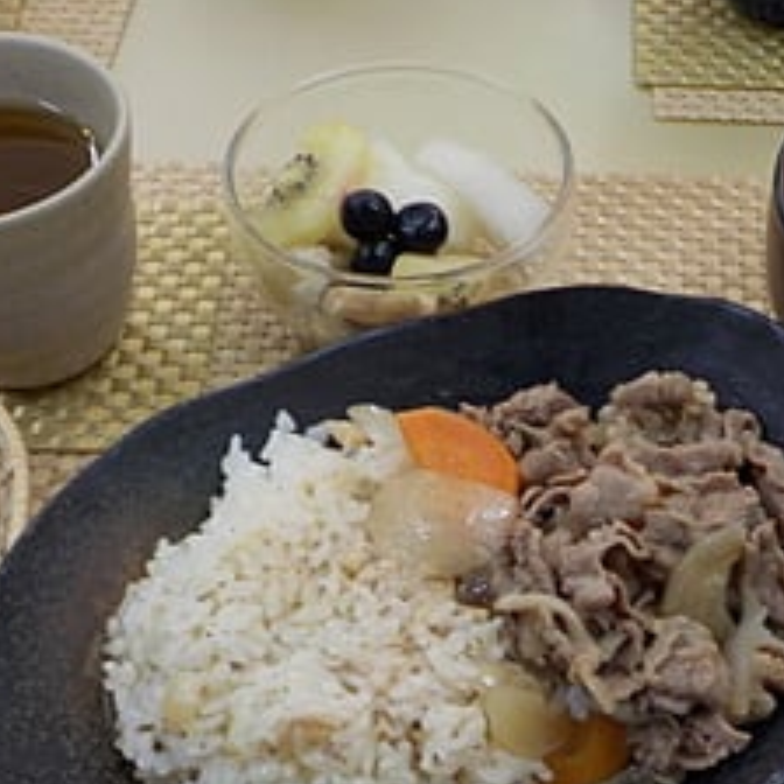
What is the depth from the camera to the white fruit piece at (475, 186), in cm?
42.0
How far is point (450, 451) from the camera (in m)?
0.336
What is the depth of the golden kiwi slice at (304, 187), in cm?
41.0
